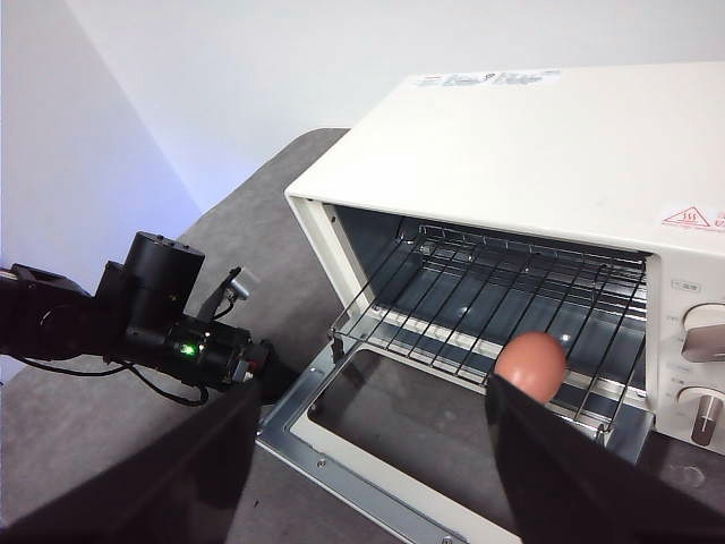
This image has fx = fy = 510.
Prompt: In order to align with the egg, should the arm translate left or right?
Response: Right.

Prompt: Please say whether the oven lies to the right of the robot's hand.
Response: Yes.

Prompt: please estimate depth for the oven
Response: Approximately 33.6 centimeters.

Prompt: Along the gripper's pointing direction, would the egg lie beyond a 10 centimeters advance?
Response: Yes.

